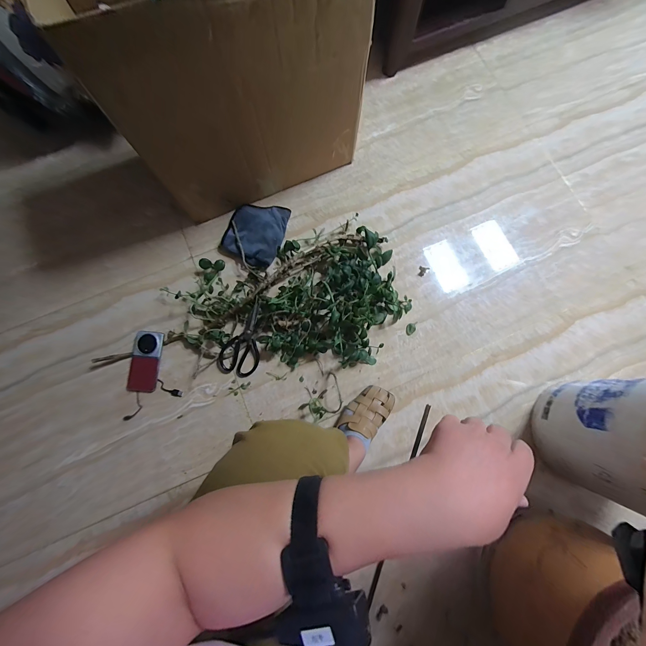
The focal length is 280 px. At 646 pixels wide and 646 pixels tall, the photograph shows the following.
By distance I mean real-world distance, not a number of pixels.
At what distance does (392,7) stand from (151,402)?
1445 millimetres

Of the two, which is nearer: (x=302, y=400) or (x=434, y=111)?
(x=302, y=400)

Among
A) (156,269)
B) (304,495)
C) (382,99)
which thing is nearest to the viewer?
(304,495)

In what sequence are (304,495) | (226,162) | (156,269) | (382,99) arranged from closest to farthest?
(304,495)
(226,162)
(156,269)
(382,99)

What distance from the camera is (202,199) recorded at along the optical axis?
0.852 m

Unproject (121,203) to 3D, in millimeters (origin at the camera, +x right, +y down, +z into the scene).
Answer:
(-739, -439, 1023)

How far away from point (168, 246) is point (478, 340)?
1006 millimetres

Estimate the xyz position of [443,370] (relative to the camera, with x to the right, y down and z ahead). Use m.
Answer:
(0.350, 0.138, 0.810)

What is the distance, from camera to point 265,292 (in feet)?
2.723

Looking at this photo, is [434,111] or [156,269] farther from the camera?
[434,111]

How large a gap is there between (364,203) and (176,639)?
977 mm

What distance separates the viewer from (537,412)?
0.770m

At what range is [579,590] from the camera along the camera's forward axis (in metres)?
0.442

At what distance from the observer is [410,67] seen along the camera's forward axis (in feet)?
3.372

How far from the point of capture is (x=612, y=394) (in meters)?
0.606

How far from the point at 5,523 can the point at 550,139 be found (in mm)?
2072

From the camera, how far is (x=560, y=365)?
809 millimetres

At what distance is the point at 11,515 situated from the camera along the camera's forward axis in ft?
2.541

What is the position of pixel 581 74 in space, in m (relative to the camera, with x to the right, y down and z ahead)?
(0.949, -0.912, 1.025)

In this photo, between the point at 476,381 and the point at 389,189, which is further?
the point at 389,189

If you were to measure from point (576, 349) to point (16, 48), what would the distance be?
1.732m

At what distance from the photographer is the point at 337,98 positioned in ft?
2.293

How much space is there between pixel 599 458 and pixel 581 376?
0.293 m
